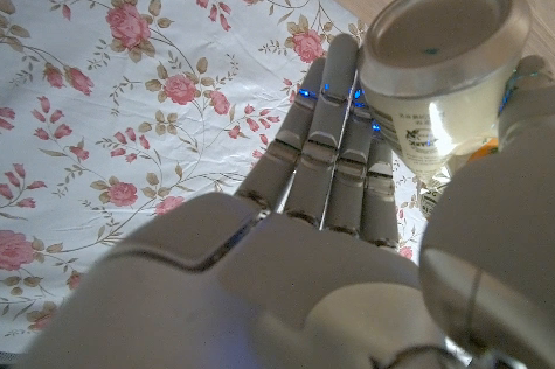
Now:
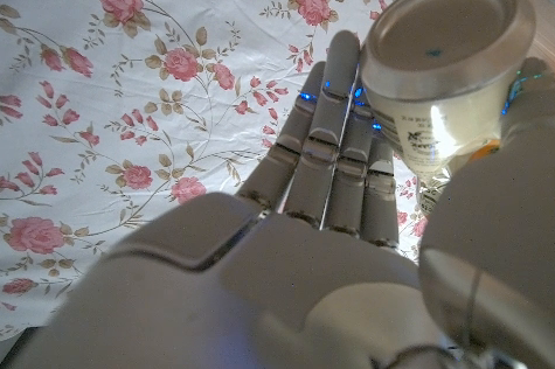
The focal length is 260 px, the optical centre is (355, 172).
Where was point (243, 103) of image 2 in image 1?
[236, 128]
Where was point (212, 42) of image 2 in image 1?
[211, 71]
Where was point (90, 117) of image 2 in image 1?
[83, 133]
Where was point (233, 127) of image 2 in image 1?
[223, 150]
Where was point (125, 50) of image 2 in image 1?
[127, 73]
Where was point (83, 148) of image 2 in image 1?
[71, 163]
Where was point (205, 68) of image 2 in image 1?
[202, 94]
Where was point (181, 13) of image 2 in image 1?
[185, 44]
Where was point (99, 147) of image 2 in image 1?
[88, 163]
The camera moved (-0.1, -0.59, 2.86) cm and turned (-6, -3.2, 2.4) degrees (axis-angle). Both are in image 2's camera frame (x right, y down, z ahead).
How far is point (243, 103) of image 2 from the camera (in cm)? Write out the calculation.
Same point in image 1: (236, 128)
Lens distortion: small
Without the rotation = (236, 128) rotated by (6, 3.2, -2.4) degrees = (248, 106)
Disparity in x = 248 - 243 = 5 px, too small to triangulate
Depth: about 49.5 cm
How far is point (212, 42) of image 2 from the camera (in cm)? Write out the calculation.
Same point in image 1: (211, 71)
Lens distortion: small, but non-square pixels can throw off triangulation
Depth: about 44.0 cm
